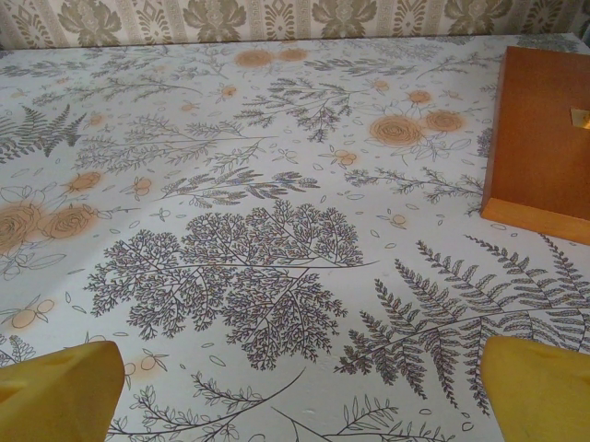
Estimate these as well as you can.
(1) From where this photo was taken, how far away is pixel (39, 351)? No need to be exact.
Solution: 18 centimeters.
(2) What's the depth of pixel (229, 178) in this frame? No need to be exact.
Solution: 25 centimeters.
(3) Compute the depth of pixel (230, 121) in camera coordinates. No need to be exact.
Solution: 30 centimeters.
(4) Need depth of pixel (273, 389) from the camera. No need to be exact.
Solution: 16 centimeters.
(5) How far is pixel (273, 389) to pixel (333, 232)? No need to be exact.
Solution: 10 centimeters.
(6) what is distance of pixel (333, 232) to the camera
No need to be exact.
Solution: 22 centimeters.
(7) Pixel (193, 302) nearer to the lens than pixel (544, 70)? Answer yes or no.
Solution: Yes.
